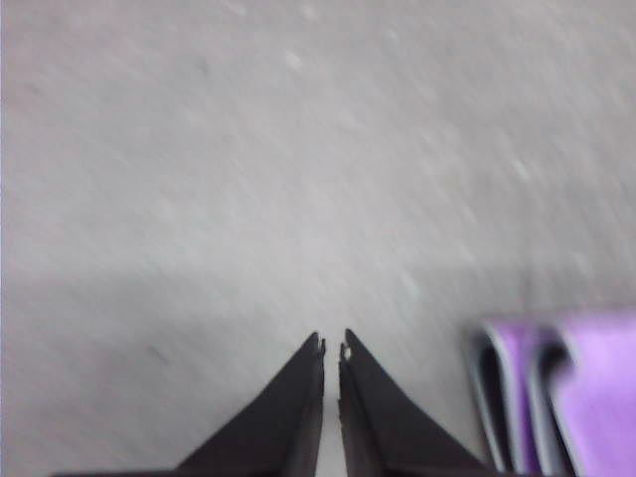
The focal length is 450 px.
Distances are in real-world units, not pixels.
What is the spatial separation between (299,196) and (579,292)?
200mm

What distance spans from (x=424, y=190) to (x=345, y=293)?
10.8 cm

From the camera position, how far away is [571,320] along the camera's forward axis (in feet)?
0.952

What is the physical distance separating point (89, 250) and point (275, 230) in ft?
0.376

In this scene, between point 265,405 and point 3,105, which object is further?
point 3,105

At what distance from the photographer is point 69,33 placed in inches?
15.34

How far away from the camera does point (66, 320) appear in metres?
0.255

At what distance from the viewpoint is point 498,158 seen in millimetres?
365

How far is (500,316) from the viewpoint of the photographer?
0.286m

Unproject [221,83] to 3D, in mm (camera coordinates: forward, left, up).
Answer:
(377, 91, 128)

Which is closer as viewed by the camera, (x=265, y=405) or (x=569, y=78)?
(x=265, y=405)

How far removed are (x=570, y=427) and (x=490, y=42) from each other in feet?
1.216

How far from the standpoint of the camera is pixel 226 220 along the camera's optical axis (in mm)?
303

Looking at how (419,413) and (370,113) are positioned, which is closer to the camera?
(419,413)

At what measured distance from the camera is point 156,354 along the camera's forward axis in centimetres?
25.0

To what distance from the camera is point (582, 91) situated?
426mm

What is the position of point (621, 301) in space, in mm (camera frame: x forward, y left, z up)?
(302, -193, -43)

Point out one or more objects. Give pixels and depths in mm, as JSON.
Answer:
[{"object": "cloth", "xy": [556, 397], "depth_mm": 231}]
